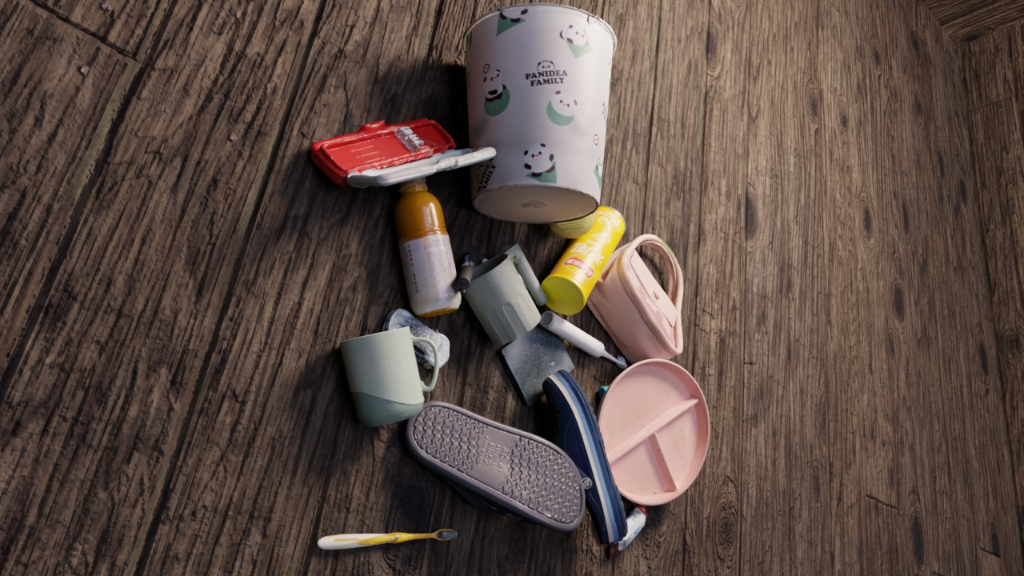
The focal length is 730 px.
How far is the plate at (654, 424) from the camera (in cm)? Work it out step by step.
Edges: (653, 359), (653, 506)
Actual size parallel to the image plane ≈ 23.4 cm
Size in pixels = 506 - 359 = 147 px
Distance from the camera = focal length · actual size / size in pixels = 730 · 23.4 / 147 = 116.2 cm
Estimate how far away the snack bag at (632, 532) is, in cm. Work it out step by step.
Edges: (643, 505), (613, 557)
Actual size parallel to the image plane ≈ 9.1 cm
Size in pixels = √((643 - 613)² + (557 - 505)²) = 60 px
Distance from the camera = focal length · actual size / size in pixels = 730 · 9.1 / 60 = 110.7 cm
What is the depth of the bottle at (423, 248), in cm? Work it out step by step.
Edges: (412, 180), (439, 315)
Actual size parallel to the image plane ≈ 18.3 cm
Size in pixels = √((439 - 412)² + (315 - 180)²) = 138 px
Distance from the camera = focal length · actual size / size in pixels = 730 · 18.3 / 138 = 96.8 cm
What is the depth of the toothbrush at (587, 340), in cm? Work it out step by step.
Edges: (541, 315), (626, 367)
Actual size parallel to the image plane ≈ 15.8 cm
Size in pixels = √((626 - 541)² + (367 - 315)²) = 100 px
Distance from the camera = focal length · actual size / size in pixels = 730 · 15.8 / 100 = 115.3 cm
